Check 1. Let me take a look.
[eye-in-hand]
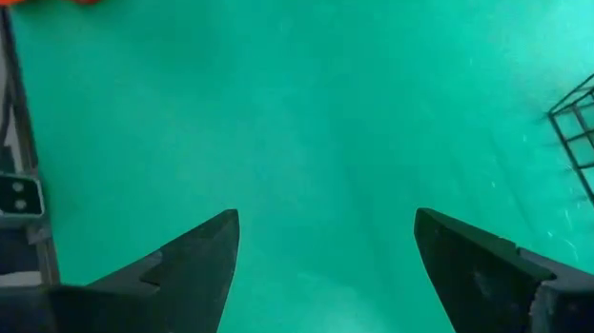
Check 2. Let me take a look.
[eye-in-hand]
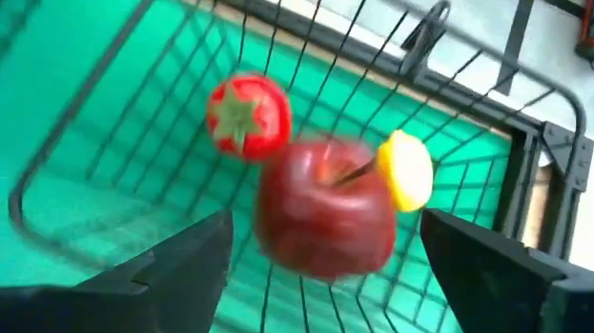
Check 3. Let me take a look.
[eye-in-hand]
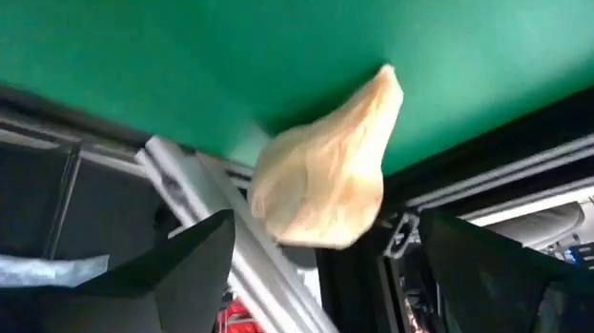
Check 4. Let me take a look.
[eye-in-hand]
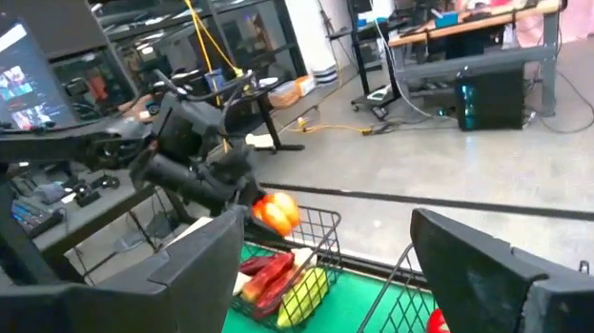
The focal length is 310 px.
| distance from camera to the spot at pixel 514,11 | 2342 millimetres |
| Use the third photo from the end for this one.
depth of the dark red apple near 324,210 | 185 millimetres |
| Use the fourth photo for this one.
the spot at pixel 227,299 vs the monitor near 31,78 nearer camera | the spot at pixel 227,299 |
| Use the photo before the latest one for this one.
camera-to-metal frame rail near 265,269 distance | 124 millimetres |
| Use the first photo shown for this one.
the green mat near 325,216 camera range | 313 millimetres |
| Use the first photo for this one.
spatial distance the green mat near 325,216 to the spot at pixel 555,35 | 322 millimetres |
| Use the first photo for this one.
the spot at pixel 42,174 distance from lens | 351 millimetres |
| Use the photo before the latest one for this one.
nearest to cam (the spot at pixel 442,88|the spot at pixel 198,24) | the spot at pixel 198,24 |
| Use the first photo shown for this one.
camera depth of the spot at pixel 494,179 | 307 millimetres |
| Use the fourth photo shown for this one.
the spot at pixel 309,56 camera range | 5564 millimetres |
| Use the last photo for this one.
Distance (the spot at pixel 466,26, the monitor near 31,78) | 2947 millimetres |
